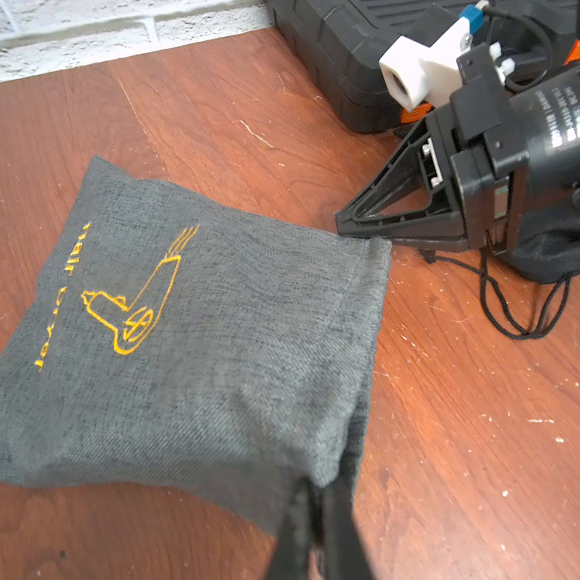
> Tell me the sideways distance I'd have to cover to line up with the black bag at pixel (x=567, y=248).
right: 199 millimeters
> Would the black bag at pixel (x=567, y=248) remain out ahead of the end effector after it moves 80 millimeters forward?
yes
